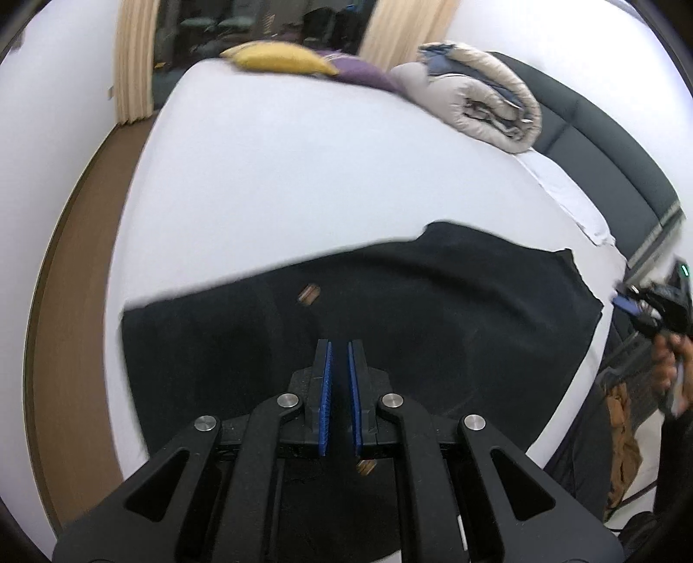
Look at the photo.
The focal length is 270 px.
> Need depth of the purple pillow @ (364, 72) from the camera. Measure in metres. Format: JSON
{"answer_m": 0.845}
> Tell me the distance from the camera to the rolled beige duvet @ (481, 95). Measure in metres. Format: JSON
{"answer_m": 0.758}
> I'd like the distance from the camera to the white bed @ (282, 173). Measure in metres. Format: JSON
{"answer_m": 0.317}
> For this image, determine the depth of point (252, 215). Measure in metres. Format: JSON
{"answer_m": 0.258}
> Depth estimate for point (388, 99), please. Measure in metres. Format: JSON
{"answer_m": 0.827}
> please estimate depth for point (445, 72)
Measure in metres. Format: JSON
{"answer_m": 0.768}
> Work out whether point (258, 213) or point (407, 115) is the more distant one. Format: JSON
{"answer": "point (407, 115)"}
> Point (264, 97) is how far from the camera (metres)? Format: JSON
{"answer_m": 0.496}
